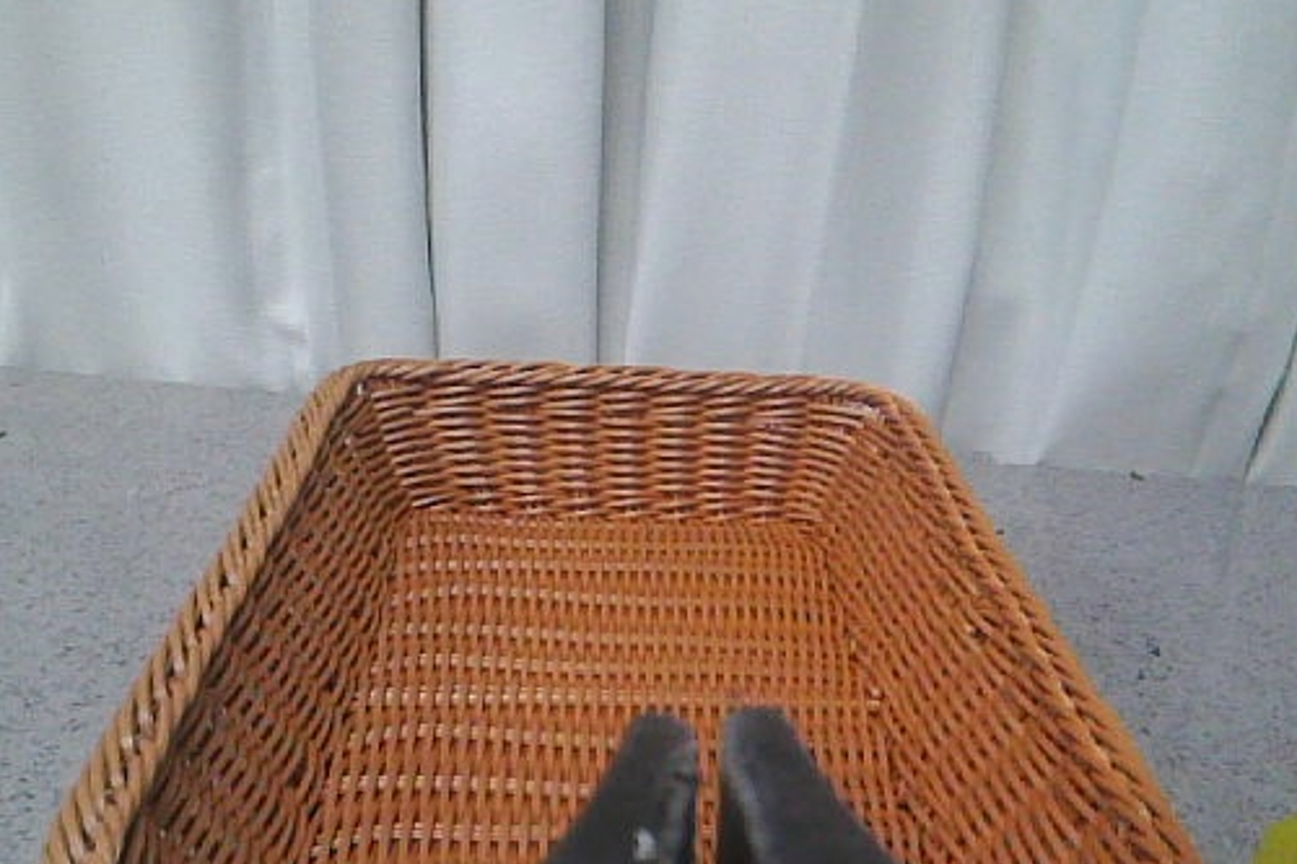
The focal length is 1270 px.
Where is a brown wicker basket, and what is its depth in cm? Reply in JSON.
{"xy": [481, 564], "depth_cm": 48.4}
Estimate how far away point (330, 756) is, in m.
0.371
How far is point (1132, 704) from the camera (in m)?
0.465
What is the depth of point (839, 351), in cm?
65.4
